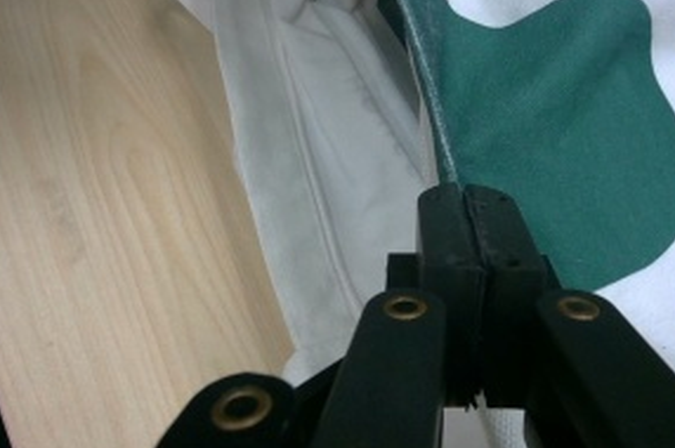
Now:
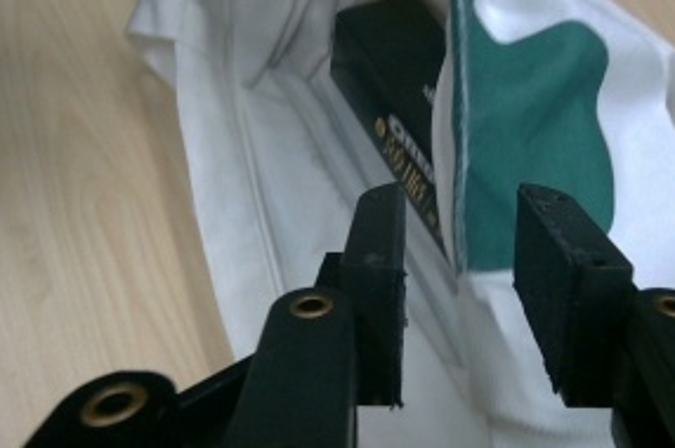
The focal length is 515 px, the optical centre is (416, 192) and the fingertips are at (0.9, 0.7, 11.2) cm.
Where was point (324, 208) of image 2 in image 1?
[378, 156]
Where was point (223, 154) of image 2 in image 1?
[265, 98]
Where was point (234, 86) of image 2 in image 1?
[273, 20]
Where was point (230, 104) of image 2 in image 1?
[269, 41]
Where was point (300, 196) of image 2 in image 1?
[351, 144]
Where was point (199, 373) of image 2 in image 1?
[250, 342]
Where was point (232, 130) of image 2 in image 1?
[273, 70]
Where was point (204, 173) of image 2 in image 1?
[245, 119]
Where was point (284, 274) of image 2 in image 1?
[336, 233]
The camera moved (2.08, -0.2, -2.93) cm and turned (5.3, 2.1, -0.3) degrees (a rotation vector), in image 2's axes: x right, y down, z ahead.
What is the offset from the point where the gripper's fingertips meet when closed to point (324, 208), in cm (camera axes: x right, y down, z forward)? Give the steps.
Same point in image 1: (378, 156)
Lens distortion: small
With the camera's turn undone = (378, 156) rotated by (-5.3, -2.1, 0.3) degrees = (359, 203)
Shift in x = 359 − 324 = 35 px
Pixels from centre = 359 − 416 = -57 px
Depth = (focal length × move right − pixels from centre × move ahead) ÷ shift = (515 × 2.08 − (-57) × (-2.93)) ÷ 35 = (1071.2 − 167.01) ÷ 35 = 904.19 ÷ 35 = 25.8 cm
Right of the camera = (x − centre x) × depth ÷ focal length = (324 − 416) × 25.8 ÷ 515 = -4.6 cm
Down from the camera = (y − centre y) × depth ÷ focal length = (208 − 192) × 25.8 ÷ 515 = 0.8 cm
From the fingertips = (right, down, depth) − fingertips = (-4.6, 0.8, 25.8) − (0.9, 0.7, 11.2) = (-5.5, 0.1, 14.6) cm
Would closing now pinch that exact spot? no
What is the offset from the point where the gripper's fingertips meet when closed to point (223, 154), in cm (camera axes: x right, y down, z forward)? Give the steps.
Same point in image 1: (265, 98)
Lens distortion: small
With the camera's turn undone = (265, 98) rotated by (-5.3, -2.1, 0.3) degrees = (247, 145)
Shift in x = 247 − 223 = 24 px
Pixels from centre = 247 − 416 = -169 px
Depth = (focal length × move right − pixels from centre × move ahead) ÷ shift = (515 × 2.08 − (-169) × (-2.93)) ÷ 24 = (1071.2 − 495.17) ÷ 24 = 576.03 ÷ 24 = 24.0 cm
Right of the camera = (x − centre x) × depth ÷ focal length = (223 − 416) × 24.0 ÷ 515 = -9.0 cm
Down from the camera = (y − centre y) × depth ÷ focal length = (154 − 192) × 24.0 ÷ 515 = -1.8 cm
From the fingertips = (right, down, depth) − fingertips = (-9.0, -1.8, 24.0) − (0.9, 0.7, 11.2) = (-9.9, -2.5, 12.8) cm
Would closing now pinch that exact spot? no
